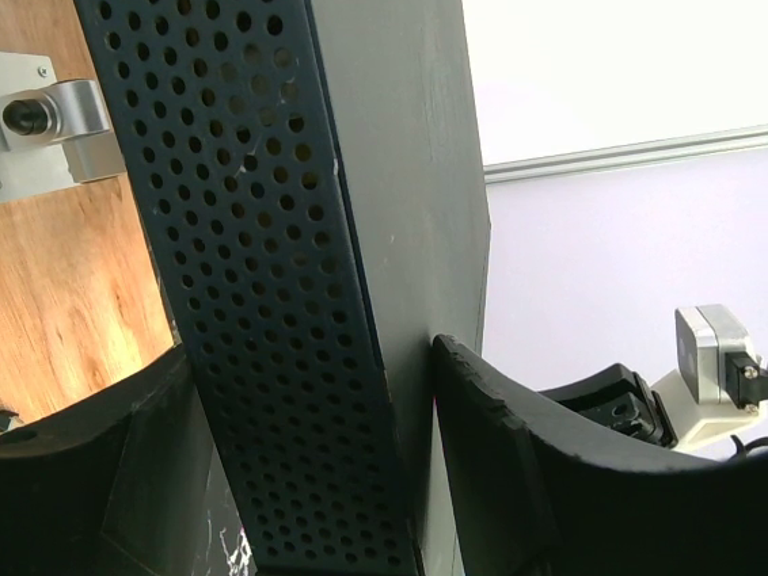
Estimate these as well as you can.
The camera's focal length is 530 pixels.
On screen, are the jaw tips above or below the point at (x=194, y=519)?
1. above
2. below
1. above
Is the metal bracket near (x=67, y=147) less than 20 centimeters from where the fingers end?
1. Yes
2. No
2. No
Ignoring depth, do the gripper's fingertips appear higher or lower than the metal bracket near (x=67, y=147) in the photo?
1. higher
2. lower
2. lower
